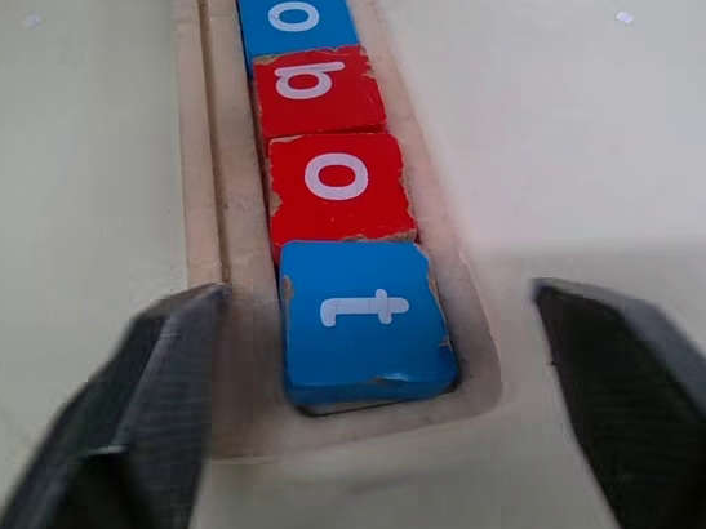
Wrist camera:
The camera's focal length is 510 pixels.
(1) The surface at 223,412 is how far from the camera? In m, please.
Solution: Maybe 0.093 metres.
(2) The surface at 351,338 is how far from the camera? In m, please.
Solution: Maybe 0.092 metres.
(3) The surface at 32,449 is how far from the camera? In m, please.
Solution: Maybe 0.093 metres.
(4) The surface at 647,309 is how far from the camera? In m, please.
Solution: Maybe 0.077 metres.
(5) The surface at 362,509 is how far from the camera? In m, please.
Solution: Maybe 0.090 metres.
